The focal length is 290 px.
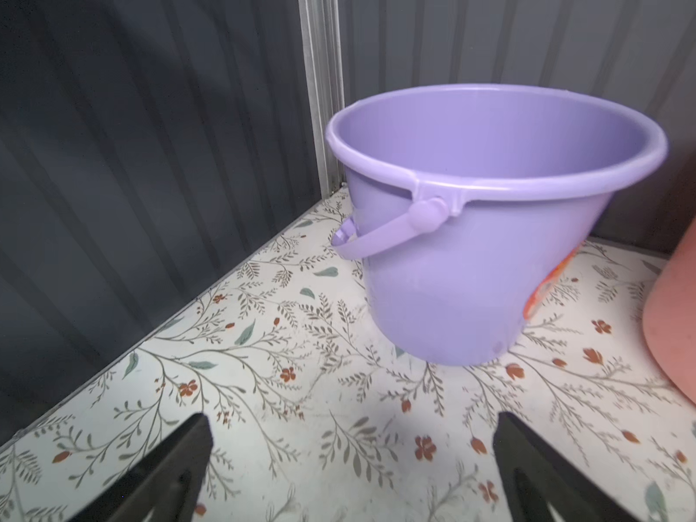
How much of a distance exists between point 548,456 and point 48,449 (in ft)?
1.143

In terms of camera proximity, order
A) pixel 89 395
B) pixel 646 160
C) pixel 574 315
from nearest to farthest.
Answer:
pixel 646 160 → pixel 89 395 → pixel 574 315

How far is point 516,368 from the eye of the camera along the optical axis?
0.258 metres

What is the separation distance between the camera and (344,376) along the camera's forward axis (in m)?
0.264

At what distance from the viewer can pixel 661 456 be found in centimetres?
20.1

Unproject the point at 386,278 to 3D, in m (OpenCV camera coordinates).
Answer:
(0.029, 0.012, 0.220)

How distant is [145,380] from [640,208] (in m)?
0.597

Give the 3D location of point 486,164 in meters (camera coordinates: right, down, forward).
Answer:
(0.141, -0.092, 0.297)

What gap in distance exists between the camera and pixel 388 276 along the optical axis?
0.710 feet

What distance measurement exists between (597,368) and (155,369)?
404 millimetres

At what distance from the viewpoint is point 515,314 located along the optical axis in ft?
0.694

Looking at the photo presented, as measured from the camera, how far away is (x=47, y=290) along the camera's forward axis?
0.896ft

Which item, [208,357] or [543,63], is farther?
[543,63]

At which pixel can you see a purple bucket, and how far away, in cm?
(453, 281), 18.4 cm

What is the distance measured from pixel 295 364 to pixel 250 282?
13.3cm

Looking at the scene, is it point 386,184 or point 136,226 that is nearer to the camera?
point 386,184

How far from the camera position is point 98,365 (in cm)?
32.7

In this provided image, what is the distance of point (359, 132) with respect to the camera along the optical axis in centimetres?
25.5
